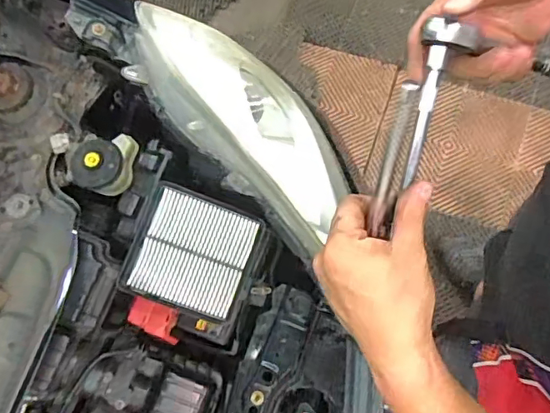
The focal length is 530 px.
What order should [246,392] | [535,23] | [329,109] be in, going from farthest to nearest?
[329,109], [246,392], [535,23]

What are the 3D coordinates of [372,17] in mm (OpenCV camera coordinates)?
(326, -628, 1772)

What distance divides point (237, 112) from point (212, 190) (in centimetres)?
14.0

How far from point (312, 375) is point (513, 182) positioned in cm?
102.7

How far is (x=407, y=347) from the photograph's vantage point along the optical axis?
377 millimetres

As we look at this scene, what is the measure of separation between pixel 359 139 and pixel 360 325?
1.253 m

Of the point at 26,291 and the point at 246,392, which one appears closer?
the point at 26,291

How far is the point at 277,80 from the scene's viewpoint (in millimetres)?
897

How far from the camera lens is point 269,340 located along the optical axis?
0.786 m

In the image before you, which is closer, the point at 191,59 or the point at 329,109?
the point at 191,59

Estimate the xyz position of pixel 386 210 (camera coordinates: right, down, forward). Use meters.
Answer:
(0.086, 0.003, 0.414)

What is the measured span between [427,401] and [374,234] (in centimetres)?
12.3

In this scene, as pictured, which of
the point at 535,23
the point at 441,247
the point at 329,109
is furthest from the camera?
the point at 329,109

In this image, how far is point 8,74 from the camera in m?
0.794

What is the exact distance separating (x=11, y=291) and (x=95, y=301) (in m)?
0.125

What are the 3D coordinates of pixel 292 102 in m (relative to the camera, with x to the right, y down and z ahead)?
(0.029, -0.177, 0.910)

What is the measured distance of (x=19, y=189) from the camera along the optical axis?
76.1 centimetres

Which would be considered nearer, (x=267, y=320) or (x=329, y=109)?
(x=267, y=320)

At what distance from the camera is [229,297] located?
751 mm

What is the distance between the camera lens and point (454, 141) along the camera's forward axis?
158.8cm

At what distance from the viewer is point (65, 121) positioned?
2.572ft

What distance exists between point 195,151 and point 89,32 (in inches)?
8.65

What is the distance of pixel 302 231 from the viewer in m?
0.780
